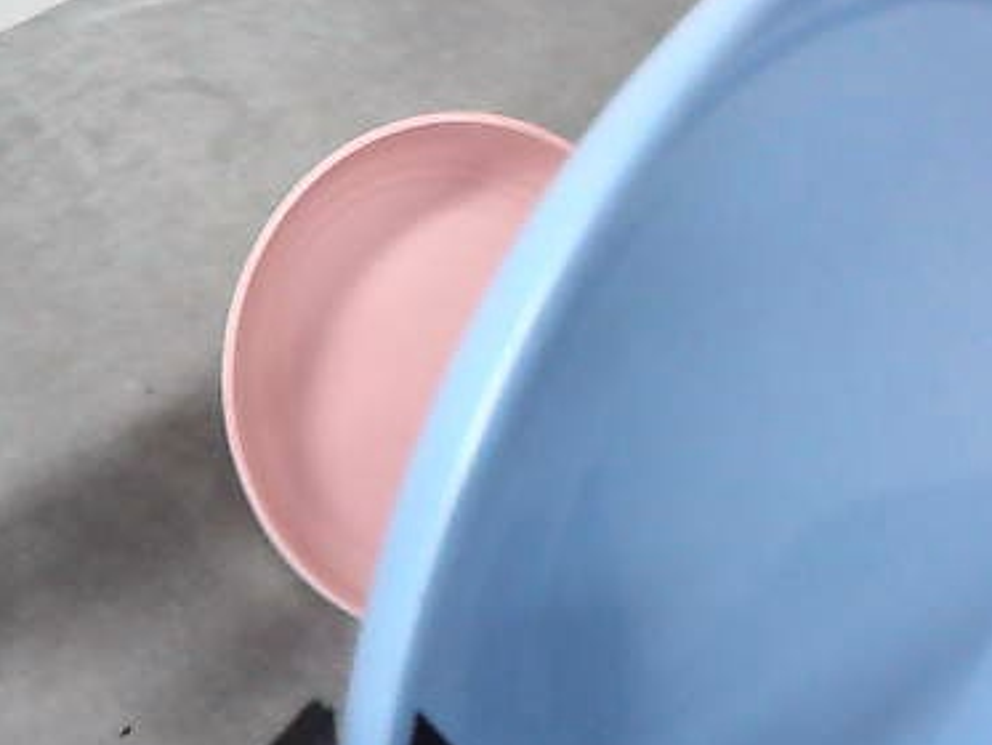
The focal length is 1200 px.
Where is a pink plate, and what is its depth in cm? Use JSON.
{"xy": [376, 339], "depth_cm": 47.1}
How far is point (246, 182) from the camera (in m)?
0.673
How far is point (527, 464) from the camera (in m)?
0.126
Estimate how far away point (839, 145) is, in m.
0.135
